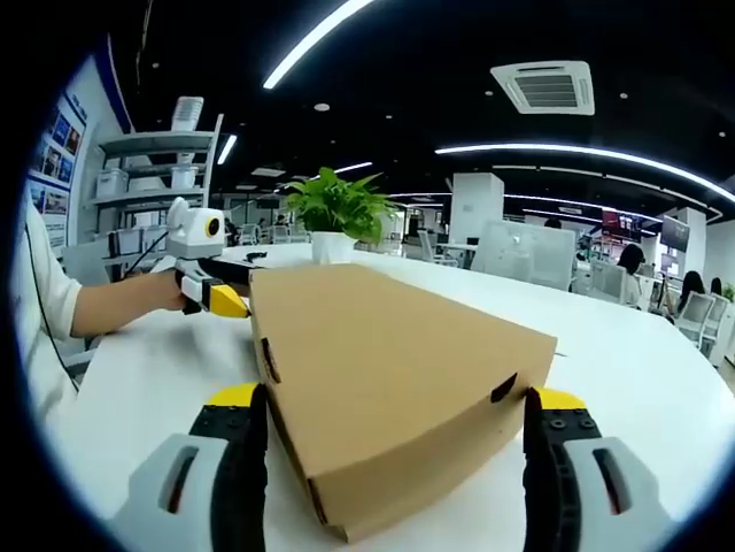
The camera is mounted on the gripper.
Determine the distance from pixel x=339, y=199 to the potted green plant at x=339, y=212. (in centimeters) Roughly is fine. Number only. 4
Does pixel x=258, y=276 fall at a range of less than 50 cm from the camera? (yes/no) Yes
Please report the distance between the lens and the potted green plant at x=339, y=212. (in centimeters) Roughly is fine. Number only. 70
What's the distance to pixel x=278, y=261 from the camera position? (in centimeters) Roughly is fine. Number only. 91
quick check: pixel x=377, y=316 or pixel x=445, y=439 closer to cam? pixel x=445, y=439
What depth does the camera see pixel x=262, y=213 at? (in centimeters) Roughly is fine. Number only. 526
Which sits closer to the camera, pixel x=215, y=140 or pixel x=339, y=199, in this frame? pixel x=339, y=199
